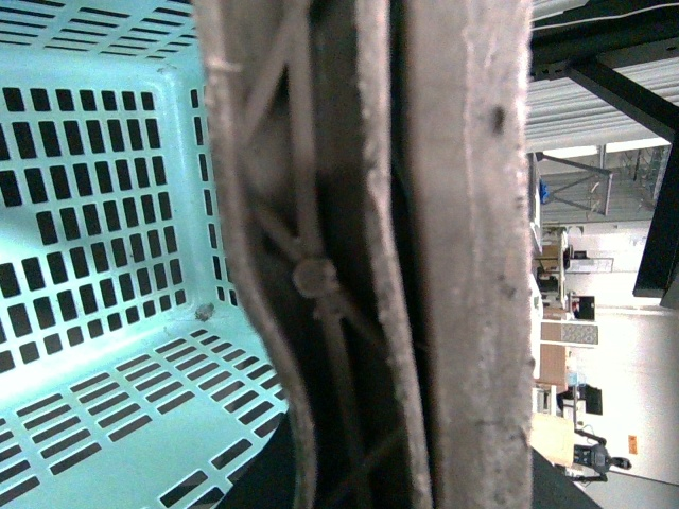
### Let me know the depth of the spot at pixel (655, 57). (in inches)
25.3 in

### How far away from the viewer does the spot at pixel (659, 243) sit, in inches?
20.9 in

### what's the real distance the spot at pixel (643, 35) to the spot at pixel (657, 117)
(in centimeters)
14.8 cm

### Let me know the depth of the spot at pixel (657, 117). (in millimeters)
570 mm

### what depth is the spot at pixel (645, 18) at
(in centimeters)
61.6 cm

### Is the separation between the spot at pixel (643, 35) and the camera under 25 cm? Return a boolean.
false

